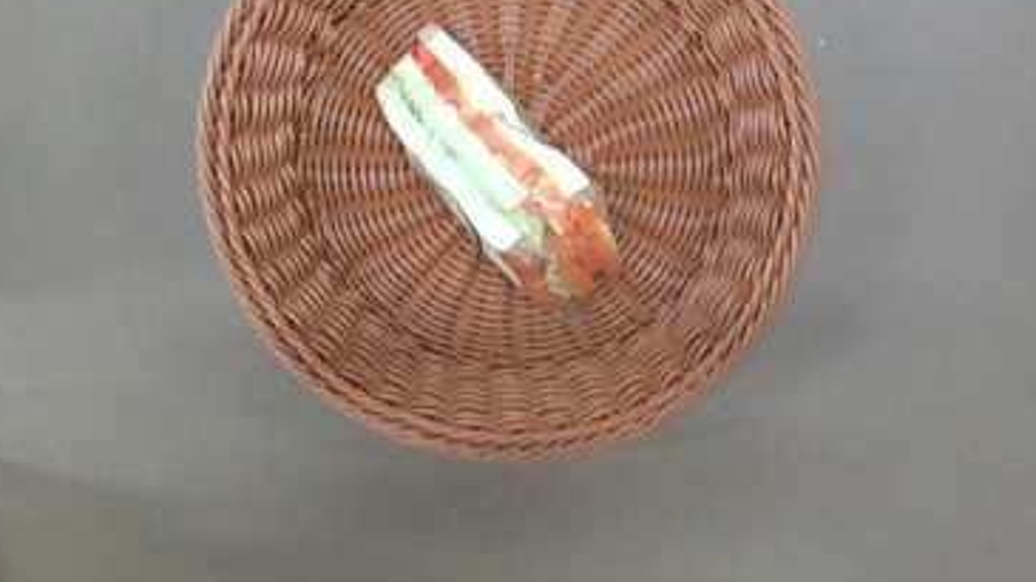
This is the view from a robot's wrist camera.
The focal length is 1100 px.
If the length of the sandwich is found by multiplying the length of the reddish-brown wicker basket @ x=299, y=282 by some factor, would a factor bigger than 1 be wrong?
yes
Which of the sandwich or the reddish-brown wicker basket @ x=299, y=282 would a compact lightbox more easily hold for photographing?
the sandwich
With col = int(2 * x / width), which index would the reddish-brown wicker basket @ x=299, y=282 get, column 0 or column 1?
column 0
